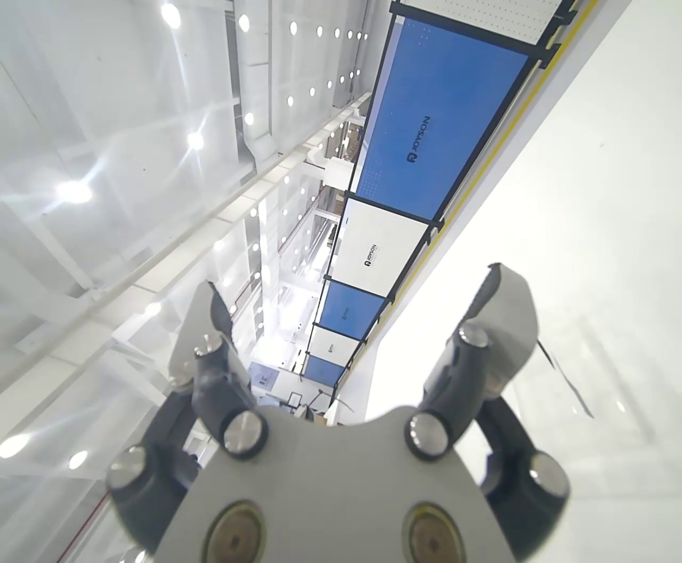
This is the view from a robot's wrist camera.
Please report the distance between the lens and the surface at <411, 195>. Report lengths in feet.

7.9 ft.

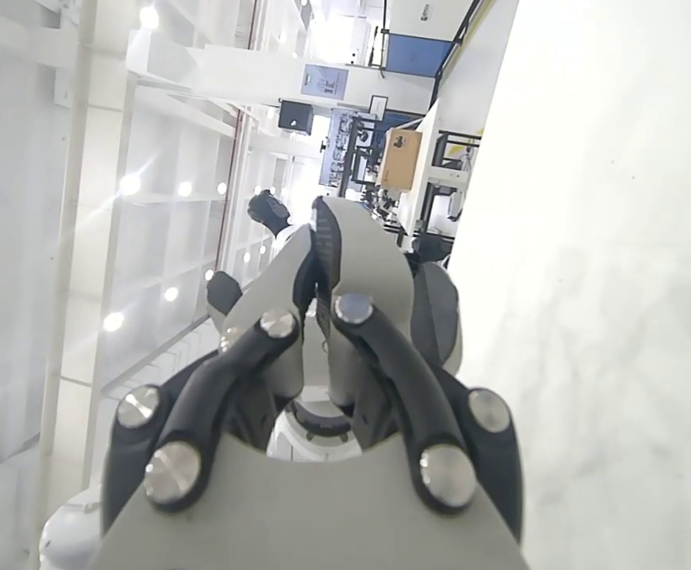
Please report the distance between the lens and the surface at <104, 172>. Report lengths in feet.

10.5 ft.

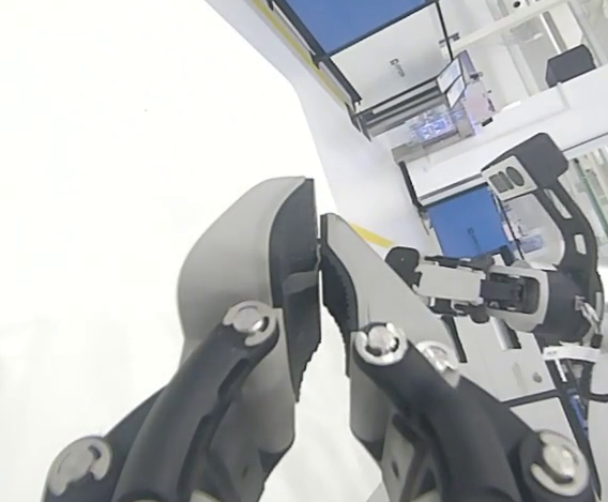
Please report the distance between the lens and the surface at <601, 181>. Report lengths in feet.

14.9 ft.

